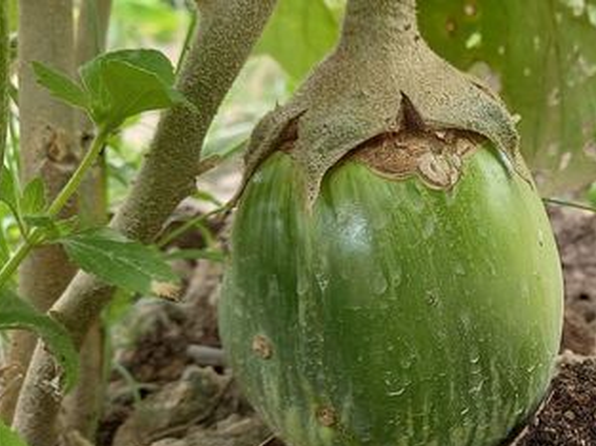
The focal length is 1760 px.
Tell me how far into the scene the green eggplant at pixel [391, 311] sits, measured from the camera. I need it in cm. 49.0 cm
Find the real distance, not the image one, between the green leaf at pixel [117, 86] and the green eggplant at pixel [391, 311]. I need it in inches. 3.8 in
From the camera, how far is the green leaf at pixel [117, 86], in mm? 453 mm
